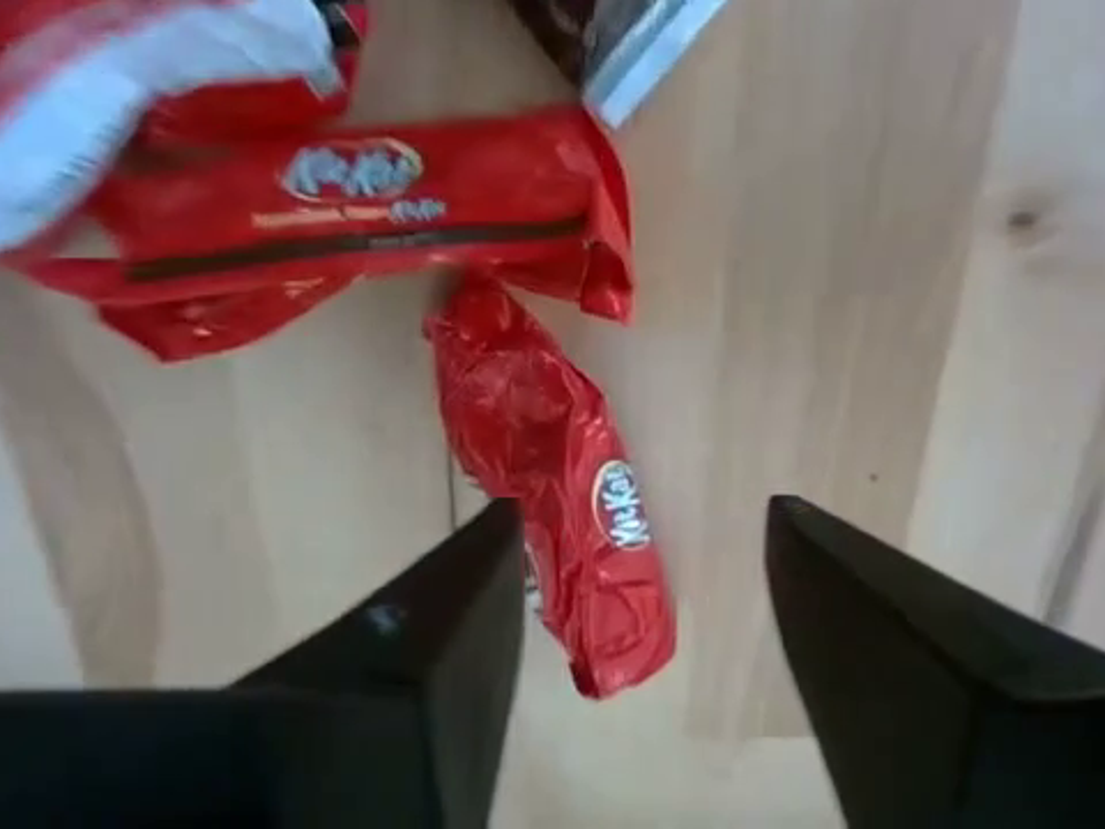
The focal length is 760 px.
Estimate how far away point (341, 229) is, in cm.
10.4
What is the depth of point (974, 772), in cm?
6.2
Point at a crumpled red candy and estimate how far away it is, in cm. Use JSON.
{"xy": [551, 498], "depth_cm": 12.2}
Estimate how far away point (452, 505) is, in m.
0.150
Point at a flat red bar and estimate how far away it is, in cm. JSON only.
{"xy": [360, 196], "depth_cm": 10.4}
